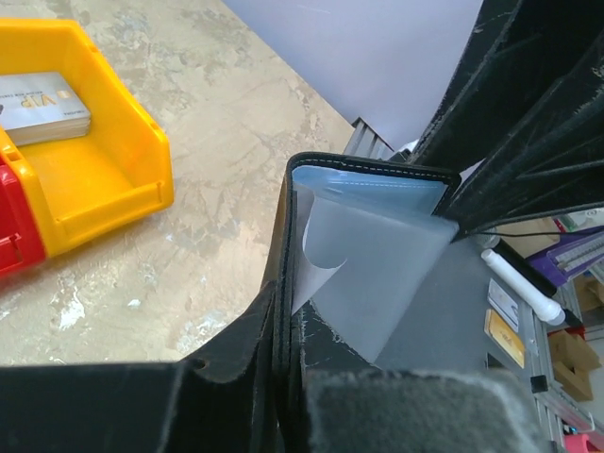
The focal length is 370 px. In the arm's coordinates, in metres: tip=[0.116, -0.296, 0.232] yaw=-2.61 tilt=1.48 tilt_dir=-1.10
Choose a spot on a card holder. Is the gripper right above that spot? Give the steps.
Card holder: pixel (377, 255)
Where the gripper would land: (287, 290)
Error right in the picture: about 0.021 m
Error up in the picture: about 0.008 m
Picture right, in the arm's axes = (cos(yaw), sin(yaw)) = (cos(-2.61), sin(-2.61)) = (-0.862, -0.507)
Picture up, in the arm's axes = (-sin(yaw), cos(yaw)) = (0.507, -0.862)
Move = error right * picture right + error up * picture up = 0.021 * (-0.862, -0.507) + 0.008 * (0.507, -0.862) = (-0.014, -0.018) m
New position = tip + move = (0.116, -0.296) + (-0.014, -0.018) = (0.102, -0.314) m
Length of the move = sqrt((-0.014)^2 + (-0.018)^2) = 0.023 m
Lined up (within 0.02 m)? 0.023 >= 0.02, so no
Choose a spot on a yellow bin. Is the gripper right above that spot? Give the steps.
Yellow bin: pixel (104, 179)
Where the gripper would land: (287, 290)
Error right in the picture: about -0.084 m
Error up in the picture: about 0.181 m
Picture right, in the arm's axes = (cos(yaw), sin(yaw)) = (cos(-2.61), sin(-2.61)) = (-0.862, -0.507)
Picture up, in the arm's axes = (-sin(yaw), cos(yaw)) = (0.507, -0.862)
Move = error right * picture right + error up * picture up = -0.084 * (-0.862, -0.507) + 0.181 * (0.507, -0.862) = (0.164, -0.113) m
New position = tip + move = (0.116, -0.296) + (0.164, -0.113) = (0.280, -0.409) m
Length of the move = sqrt(0.164^2 + (-0.113)^2) = 0.199 m
Lined up (within 0.02 m)? 0.199 >= 0.02, so no
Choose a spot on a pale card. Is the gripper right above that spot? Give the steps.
Pale card: pixel (42, 106)
Where the gripper would land: (287, 290)
Error right in the picture: about -0.150 m
Error up in the picture: about 0.214 m
Picture right, in the arm's axes = (cos(yaw), sin(yaw)) = (cos(-2.61), sin(-2.61)) = (-0.862, -0.507)
Picture up, in the arm's axes = (-sin(yaw), cos(yaw)) = (0.507, -0.862)
Move = error right * picture right + error up * picture up = -0.150 * (-0.862, -0.507) + 0.214 * (0.507, -0.862) = (0.238, -0.108) m
New position = tip + move = (0.116, -0.296) + (0.238, -0.108) = (0.354, -0.404) m
Length of the move = sqrt(0.238^2 + (-0.108)^2) = 0.261 m
Lined up (within 0.02 m)? 0.261 >= 0.02, so no
